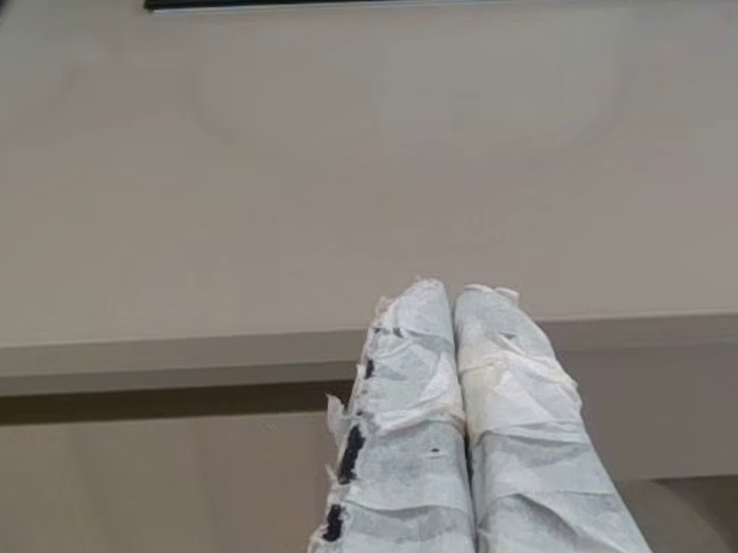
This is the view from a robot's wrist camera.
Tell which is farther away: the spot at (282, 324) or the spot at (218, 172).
The more distant is the spot at (218, 172).

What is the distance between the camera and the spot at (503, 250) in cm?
The camera is 35.9 centimeters from the spot at (503, 250).

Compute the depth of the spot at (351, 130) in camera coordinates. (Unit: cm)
It's about 43.3 centimeters away.

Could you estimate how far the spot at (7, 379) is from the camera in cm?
About 32.9 centimeters from the camera.

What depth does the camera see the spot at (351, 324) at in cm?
Somewhere near 32.5 centimeters.

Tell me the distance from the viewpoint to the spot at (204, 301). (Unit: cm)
33.6 centimeters.

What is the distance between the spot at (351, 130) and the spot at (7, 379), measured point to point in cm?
It's about 18.7 centimeters.

